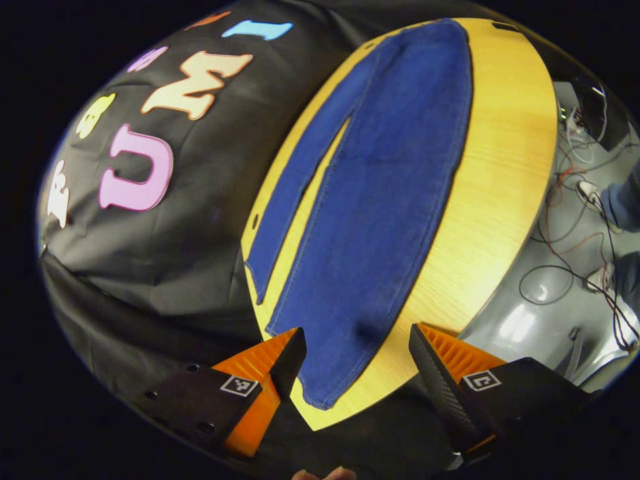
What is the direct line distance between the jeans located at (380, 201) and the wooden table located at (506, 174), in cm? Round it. Approx. 13 centimeters.
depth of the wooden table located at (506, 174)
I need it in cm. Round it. Approx. 10 centimeters.
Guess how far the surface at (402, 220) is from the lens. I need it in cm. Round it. Approx. 18 centimeters.
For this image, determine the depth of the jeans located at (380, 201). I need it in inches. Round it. Approx. 8 inches.
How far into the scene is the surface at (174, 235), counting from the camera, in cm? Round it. Approx. 67 centimeters.
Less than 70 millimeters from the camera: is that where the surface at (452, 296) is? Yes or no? No.
